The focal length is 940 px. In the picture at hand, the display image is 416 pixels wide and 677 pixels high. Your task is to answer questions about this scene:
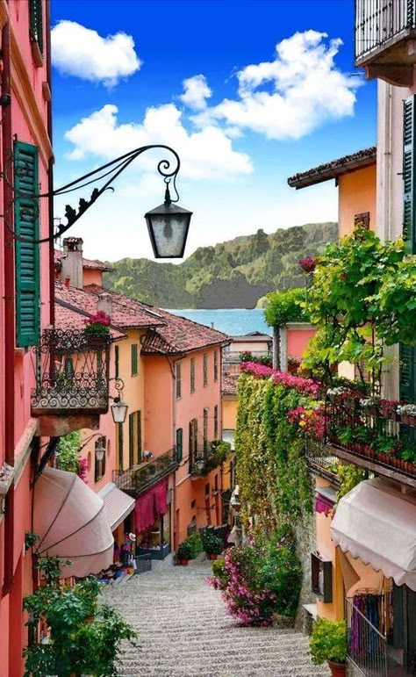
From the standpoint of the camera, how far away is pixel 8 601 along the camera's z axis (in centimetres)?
977

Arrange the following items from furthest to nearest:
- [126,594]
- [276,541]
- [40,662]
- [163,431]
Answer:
1. [163,431]
2. [126,594]
3. [276,541]
4. [40,662]

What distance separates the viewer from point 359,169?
18.0m

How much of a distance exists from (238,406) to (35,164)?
1766 centimetres

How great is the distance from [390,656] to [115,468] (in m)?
20.5

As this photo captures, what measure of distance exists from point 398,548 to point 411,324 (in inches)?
99.3

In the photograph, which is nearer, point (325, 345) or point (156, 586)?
point (325, 345)

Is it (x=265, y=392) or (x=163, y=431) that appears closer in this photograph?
(x=265, y=392)

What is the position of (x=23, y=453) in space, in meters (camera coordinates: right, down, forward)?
(-1.83, 1.14, 9.26)

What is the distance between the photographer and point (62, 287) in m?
33.4

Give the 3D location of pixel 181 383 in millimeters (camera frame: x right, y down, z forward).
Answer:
(-1144, 1912, 39969)

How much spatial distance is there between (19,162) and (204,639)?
36.1 ft

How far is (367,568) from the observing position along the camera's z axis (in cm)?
1415

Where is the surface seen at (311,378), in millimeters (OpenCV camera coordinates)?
(2288, 876, 20750)

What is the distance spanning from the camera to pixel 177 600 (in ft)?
76.3

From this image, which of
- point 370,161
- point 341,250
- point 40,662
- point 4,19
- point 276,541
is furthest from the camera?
point 276,541

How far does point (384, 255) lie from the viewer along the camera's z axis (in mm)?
11680

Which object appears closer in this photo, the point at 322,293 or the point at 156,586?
the point at 322,293

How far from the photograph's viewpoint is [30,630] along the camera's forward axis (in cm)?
1171

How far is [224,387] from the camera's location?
55281 mm

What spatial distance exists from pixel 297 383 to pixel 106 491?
1253 cm

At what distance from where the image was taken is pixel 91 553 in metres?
11.8

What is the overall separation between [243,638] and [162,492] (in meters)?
19.6
